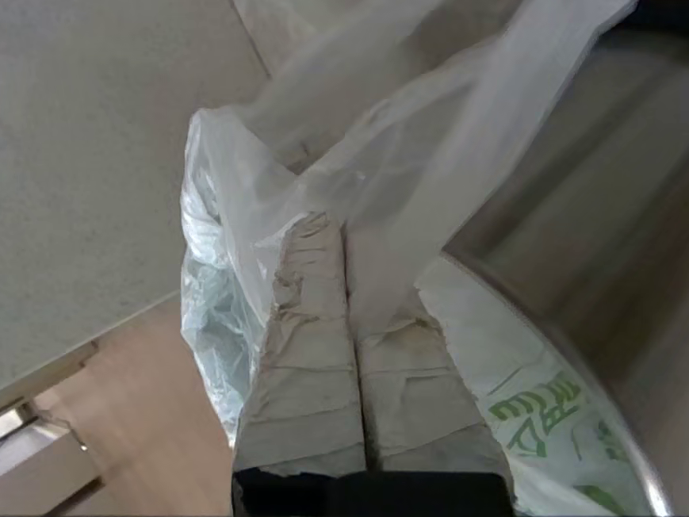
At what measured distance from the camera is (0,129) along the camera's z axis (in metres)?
0.39

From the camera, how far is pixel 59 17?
17.34 inches

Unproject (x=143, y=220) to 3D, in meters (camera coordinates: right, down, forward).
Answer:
(-0.185, -0.034, 0.453)

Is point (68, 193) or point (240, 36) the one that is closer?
point (68, 193)

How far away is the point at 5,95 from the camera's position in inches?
15.68

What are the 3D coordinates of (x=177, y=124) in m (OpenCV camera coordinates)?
(-0.167, -0.134, 0.497)

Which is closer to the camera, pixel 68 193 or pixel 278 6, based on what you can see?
pixel 68 193

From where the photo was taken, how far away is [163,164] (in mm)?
478

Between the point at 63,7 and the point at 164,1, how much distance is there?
0.11m

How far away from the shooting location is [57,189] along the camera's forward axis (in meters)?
0.41

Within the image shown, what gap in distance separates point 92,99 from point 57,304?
19.0cm

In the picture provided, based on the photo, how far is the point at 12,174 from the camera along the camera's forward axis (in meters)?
0.39

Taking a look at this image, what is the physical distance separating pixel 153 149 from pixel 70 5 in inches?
5.95

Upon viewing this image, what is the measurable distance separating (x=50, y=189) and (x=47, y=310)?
0.10 metres

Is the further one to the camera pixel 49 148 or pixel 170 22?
pixel 170 22

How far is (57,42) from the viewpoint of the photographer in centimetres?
43.6

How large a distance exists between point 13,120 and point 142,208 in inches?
4.98

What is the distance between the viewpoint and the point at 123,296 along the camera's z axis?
42.7 centimetres

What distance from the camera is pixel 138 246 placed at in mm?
446

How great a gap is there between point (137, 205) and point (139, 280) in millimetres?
69

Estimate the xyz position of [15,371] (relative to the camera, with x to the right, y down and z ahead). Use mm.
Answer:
(-251, 86, 364)
